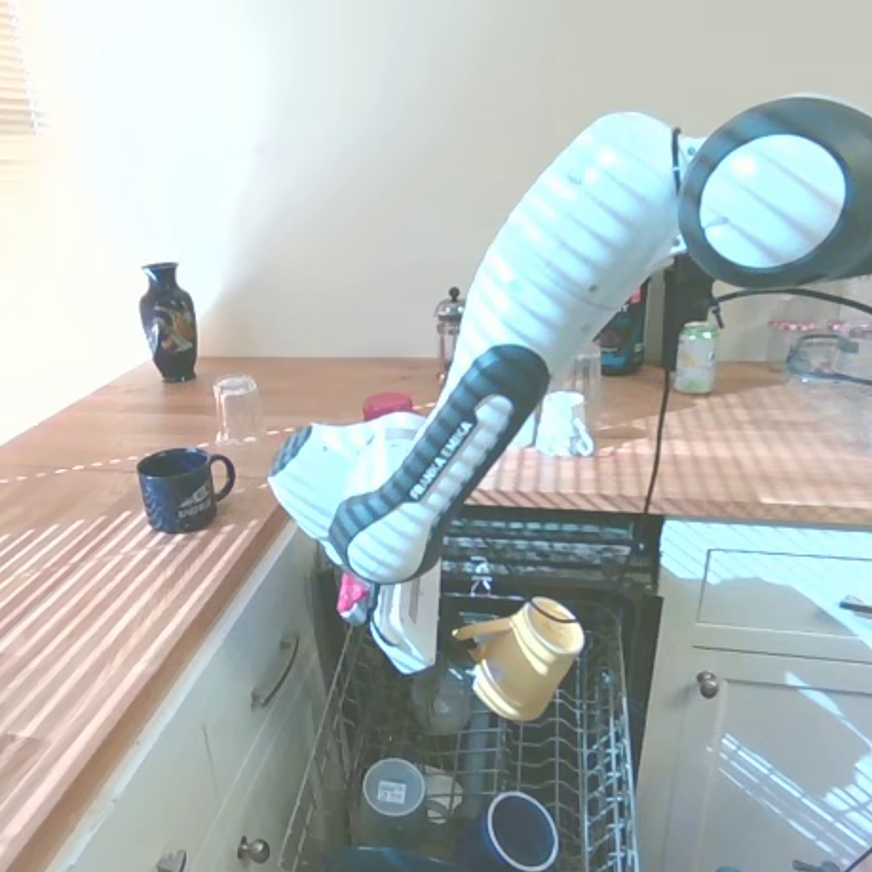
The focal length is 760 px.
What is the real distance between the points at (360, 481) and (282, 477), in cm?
9.6
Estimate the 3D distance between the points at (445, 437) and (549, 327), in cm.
11.5
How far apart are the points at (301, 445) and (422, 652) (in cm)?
24.8
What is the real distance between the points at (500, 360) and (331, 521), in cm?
26.8
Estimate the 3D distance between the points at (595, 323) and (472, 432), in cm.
12.6
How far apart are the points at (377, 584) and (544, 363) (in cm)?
31.9
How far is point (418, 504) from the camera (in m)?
0.630
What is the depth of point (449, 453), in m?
0.604
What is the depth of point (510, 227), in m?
0.594
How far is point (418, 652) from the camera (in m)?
0.773
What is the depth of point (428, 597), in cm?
84.0
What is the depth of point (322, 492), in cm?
74.5
